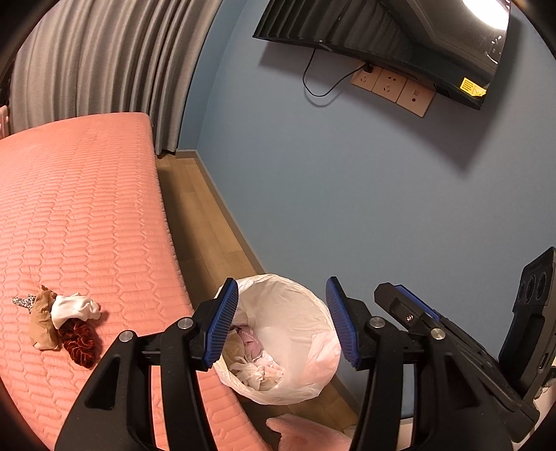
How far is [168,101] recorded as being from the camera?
1233mm

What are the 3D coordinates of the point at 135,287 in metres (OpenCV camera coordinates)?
(-0.254, 0.105, 0.298)

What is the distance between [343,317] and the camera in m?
0.091

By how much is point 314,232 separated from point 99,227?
655mm

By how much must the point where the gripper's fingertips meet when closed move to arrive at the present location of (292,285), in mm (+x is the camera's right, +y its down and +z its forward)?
(22, 86, 302)

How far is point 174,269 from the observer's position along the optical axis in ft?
1.224

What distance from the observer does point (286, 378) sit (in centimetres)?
40.8

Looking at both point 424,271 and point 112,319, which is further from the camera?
point 424,271

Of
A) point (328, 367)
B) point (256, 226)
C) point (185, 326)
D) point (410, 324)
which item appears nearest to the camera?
point (185, 326)

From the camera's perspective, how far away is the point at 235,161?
3.664 ft

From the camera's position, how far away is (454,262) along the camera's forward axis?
39.4 centimetres

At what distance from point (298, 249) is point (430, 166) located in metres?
0.559

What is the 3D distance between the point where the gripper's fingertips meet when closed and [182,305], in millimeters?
276

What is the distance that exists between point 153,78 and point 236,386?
1.683 metres

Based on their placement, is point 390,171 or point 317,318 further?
point 390,171

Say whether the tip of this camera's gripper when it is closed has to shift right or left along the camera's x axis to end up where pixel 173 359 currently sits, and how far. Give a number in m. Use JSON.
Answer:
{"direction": "left", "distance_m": 0.039}

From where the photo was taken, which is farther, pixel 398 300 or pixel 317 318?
pixel 317 318

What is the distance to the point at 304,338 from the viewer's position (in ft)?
1.405

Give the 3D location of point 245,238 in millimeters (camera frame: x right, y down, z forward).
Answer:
(-194, 62, 1136)

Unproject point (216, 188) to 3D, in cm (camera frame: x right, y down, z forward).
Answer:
(-42.9, -25.1, 134.5)

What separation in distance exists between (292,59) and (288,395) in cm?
103.2

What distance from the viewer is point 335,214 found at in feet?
2.204

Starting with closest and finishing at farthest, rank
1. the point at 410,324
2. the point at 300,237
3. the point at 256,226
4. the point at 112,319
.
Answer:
1. the point at 410,324
2. the point at 112,319
3. the point at 300,237
4. the point at 256,226

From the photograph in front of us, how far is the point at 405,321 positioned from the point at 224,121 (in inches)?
53.03

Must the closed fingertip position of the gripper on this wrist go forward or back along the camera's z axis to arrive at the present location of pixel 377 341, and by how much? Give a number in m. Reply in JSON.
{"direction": "back", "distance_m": 0.060}

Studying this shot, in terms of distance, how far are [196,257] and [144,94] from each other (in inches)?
46.99

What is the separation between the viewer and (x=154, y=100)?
112.3 centimetres
